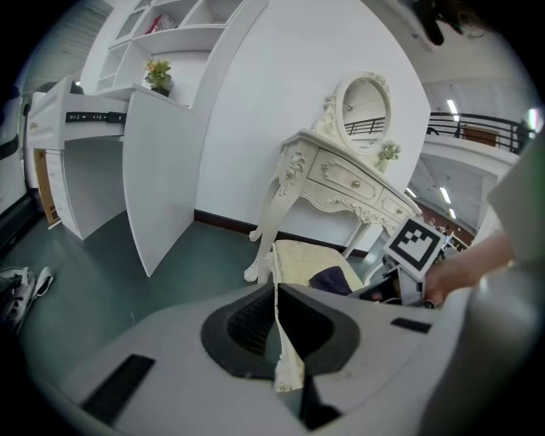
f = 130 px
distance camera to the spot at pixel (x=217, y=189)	34.7 inches
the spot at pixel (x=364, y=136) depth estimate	128.9 inches
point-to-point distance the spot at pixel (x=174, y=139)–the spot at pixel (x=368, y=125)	227.2 inches
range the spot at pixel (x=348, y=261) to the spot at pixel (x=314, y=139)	50.5 inches
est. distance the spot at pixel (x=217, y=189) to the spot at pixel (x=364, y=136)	191.4 inches
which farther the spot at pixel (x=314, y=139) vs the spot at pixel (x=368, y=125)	the spot at pixel (x=368, y=125)
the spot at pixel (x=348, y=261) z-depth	47.5 inches
